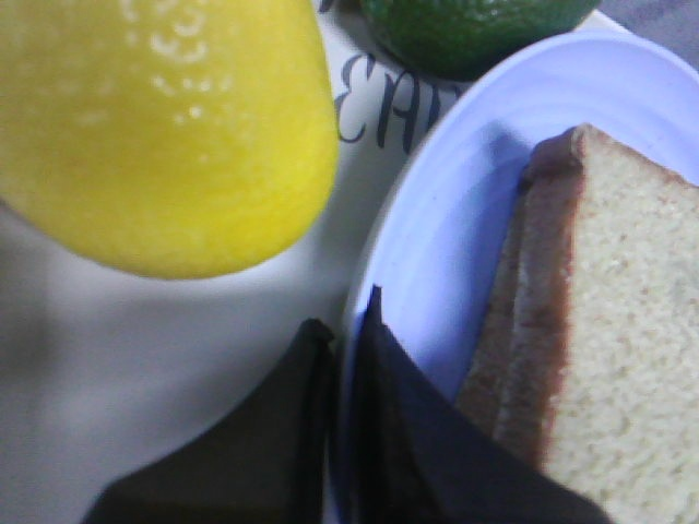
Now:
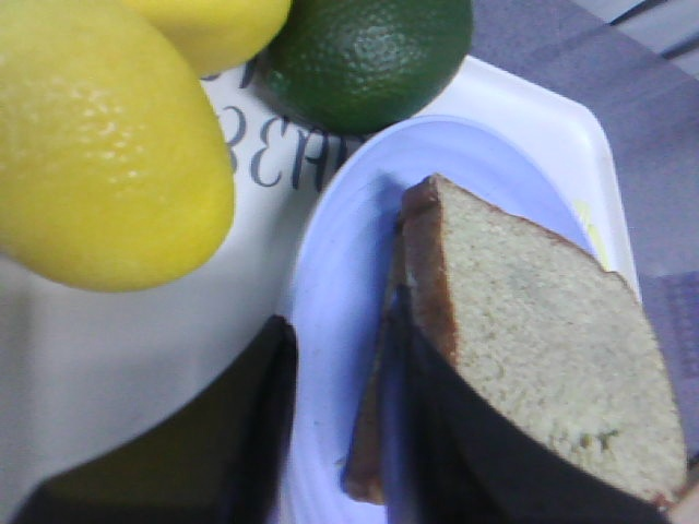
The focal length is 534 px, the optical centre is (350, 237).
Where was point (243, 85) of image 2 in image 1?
[322, 9]
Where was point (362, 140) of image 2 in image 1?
[458, 92]
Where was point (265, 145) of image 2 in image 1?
[348, 90]
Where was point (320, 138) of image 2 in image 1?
[410, 84]
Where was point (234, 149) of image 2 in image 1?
hidden
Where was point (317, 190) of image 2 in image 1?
[405, 152]
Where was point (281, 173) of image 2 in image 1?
[364, 126]
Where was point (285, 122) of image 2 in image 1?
[371, 62]
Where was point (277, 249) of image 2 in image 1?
[357, 224]
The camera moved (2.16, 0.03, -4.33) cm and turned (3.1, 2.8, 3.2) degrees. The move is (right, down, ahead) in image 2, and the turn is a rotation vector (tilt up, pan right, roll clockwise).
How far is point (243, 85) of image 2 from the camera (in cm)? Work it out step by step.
In image 1: (322, 9)
Lens distortion: small
Corrected for the turn = (322, 9) rotated by (-3.1, -2.8, -3.2) degrees = (285, 44)
Disparity in x = 285 - 243 = 42 px
Pixels from centre = 285 - 350 = -65 px
Depth = (focal length * move right - pixels from centre * move ahead) / disparity = (534 * 2.16 - (-65) * (-4.33)) / 42 = (1153.44 - 281.45) / 42 = 871.99 / 42 = 20.8 cm
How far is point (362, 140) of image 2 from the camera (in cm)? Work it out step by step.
In image 1: (458, 92)
Lens distortion: small
Corrected for the turn = (458, 92) rotated by (-3.1, -2.8, -3.2) degrees = (423, 119)
Disparity in x = 423 - 362 = 61 px
Pixels from centre = 423 - 350 = 73 px
Depth = (focal length * move right - pixels from centre * move ahead) / disparity = (534 * 2.16 - 73 * (-4.33)) / 61 = (1153.44 - (-316.09)) / 61 = 1469.53 / 61 = 24.1 cm
